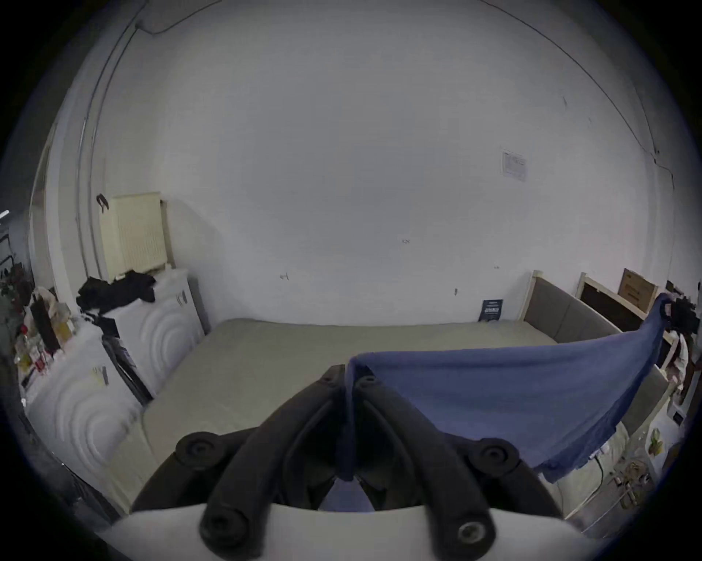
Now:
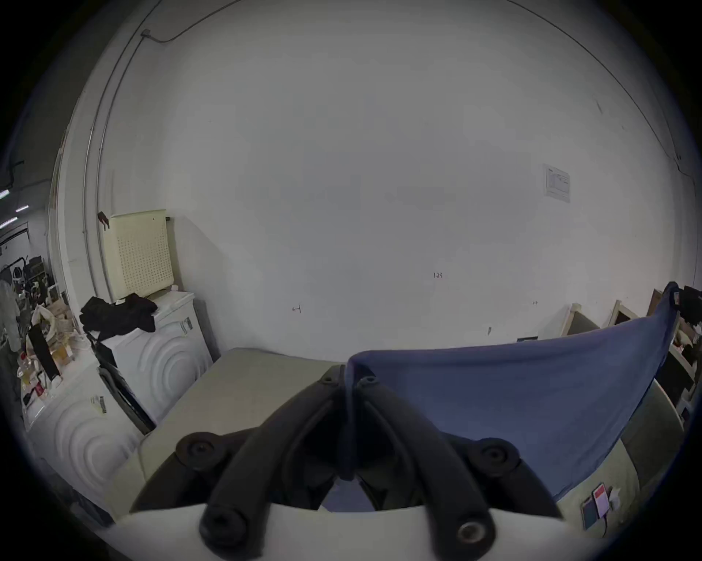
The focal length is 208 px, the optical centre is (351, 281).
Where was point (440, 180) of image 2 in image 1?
[401, 169]
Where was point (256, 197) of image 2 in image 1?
[250, 182]
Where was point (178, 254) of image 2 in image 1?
[173, 235]
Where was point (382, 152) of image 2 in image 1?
[355, 147]
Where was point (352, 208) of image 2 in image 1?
[330, 191]
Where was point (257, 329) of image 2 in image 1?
[247, 298]
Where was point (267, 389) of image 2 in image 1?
[261, 347]
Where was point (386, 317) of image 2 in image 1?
[358, 280]
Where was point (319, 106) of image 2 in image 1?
[304, 108]
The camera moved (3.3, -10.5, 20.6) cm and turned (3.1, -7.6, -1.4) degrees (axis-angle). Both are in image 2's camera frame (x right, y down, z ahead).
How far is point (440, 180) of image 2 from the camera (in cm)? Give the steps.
In image 1: (401, 169)
Lens distortion: too large to triangulate
Depth by eye ≈ 71.4 cm
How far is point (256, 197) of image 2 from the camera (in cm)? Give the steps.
In image 1: (250, 182)
Lens distortion: too large to triangulate
Depth by eye ≈ 83.4 cm
